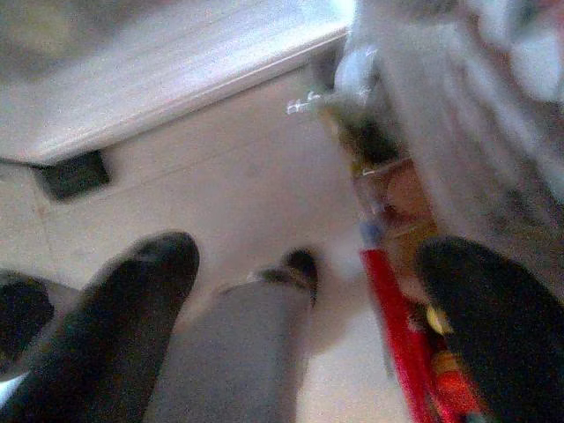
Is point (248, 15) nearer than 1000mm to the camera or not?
Yes
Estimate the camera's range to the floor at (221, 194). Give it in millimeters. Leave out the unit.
653
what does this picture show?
a blurry downward shot of a light floor with a person's leg, a white surface at the top and a pile of clutter on the right.
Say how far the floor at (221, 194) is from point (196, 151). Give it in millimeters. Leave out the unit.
92
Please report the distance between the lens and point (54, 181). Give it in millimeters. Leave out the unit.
660
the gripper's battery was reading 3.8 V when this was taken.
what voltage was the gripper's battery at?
3.8 V
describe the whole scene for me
it's a blurry view looking down at a pale floor, with two dark gripper fingers reaching in from the bottom. someone's leg and dark footwear show between them, and a big white surface runs along the top left. the right side is cluttered with a long thin object, some colourful items and something pale that looks like plastic.
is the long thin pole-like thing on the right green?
no, it's red
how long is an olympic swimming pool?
50 metres
